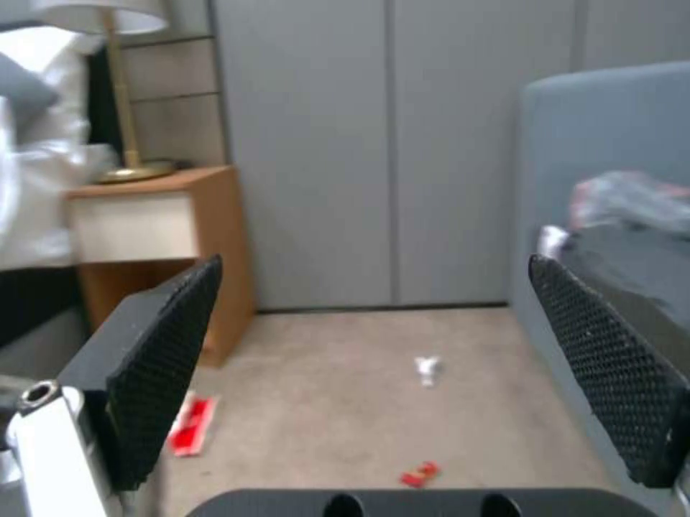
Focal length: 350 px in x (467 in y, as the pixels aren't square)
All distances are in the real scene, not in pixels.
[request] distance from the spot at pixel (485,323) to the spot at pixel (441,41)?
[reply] It comes to 72.0 cm.
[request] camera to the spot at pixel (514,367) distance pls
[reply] Its depth is about 101.1 cm.
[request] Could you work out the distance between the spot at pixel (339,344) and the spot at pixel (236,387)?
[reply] They're about 34.4 cm apart.
